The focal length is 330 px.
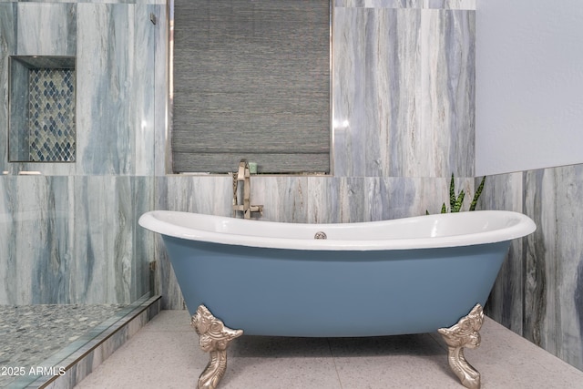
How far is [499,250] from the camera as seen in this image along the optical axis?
1166mm

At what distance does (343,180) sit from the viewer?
6.41ft

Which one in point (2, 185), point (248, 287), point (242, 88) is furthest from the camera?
point (242, 88)

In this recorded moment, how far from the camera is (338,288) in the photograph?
1105 mm

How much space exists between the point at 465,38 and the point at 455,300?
162 centimetres

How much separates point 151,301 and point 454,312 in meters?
1.47

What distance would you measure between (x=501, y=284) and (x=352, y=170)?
0.97 m

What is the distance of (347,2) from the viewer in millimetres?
1972

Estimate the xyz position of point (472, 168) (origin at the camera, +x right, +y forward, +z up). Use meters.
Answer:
(1.08, 1.99, 0.15)

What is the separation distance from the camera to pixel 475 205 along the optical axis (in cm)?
181

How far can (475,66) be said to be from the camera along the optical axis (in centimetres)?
198

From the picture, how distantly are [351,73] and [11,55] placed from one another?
1694 mm

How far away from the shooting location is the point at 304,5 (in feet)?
6.47

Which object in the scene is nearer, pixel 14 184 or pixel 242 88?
pixel 14 184

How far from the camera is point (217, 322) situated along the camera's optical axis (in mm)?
1132

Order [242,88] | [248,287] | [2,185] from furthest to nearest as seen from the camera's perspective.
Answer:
1. [242,88]
2. [2,185]
3. [248,287]

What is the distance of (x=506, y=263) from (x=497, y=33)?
121 centimetres

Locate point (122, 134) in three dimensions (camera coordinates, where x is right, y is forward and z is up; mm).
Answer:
(-859, 1693, 306)

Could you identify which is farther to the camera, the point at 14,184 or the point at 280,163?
the point at 280,163

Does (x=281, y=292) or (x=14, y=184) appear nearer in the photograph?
(x=281, y=292)

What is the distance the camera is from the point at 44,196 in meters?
1.54

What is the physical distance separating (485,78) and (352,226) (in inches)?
45.3

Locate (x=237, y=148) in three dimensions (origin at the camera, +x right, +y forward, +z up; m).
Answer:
(-0.32, 1.97, 0.27)
